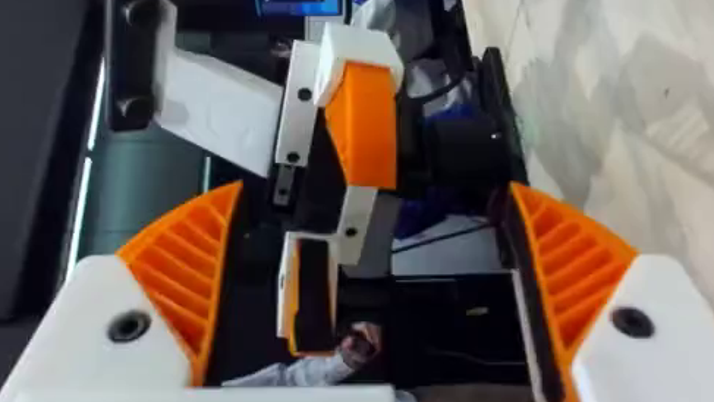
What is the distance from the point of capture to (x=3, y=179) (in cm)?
224.3

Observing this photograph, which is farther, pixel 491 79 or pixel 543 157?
pixel 491 79

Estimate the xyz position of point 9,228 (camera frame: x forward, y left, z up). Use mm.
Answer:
(2234, 1428, -111)

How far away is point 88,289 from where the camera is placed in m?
0.13

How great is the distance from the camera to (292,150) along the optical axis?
1.052ft

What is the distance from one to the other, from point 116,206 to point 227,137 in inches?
151.31

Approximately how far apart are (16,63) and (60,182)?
0.54 metres

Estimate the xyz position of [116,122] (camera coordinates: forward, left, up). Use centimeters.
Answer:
(34.4, 15.4, 5.0)

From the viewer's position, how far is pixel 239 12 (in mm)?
2317

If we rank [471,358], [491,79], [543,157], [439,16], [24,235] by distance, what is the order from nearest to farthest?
[543,157] < [491,79] < [439,16] < [471,358] < [24,235]

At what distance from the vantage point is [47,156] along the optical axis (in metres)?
2.28

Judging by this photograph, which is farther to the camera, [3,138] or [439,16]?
[3,138]

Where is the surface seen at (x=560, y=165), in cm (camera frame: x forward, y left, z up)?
(37.6, -14.4, 2.5)

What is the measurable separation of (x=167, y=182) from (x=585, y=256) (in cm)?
400.8

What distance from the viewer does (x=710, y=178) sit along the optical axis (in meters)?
0.23

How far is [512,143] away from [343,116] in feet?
0.83

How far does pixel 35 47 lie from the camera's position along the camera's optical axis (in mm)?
2303

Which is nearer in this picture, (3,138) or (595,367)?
(595,367)

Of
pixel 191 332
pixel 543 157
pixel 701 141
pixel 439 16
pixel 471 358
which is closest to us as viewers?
pixel 191 332

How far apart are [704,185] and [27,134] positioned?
8.405 feet

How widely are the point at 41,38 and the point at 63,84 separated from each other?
222 mm

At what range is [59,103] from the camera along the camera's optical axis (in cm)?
229.7

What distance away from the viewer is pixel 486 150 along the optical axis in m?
0.45
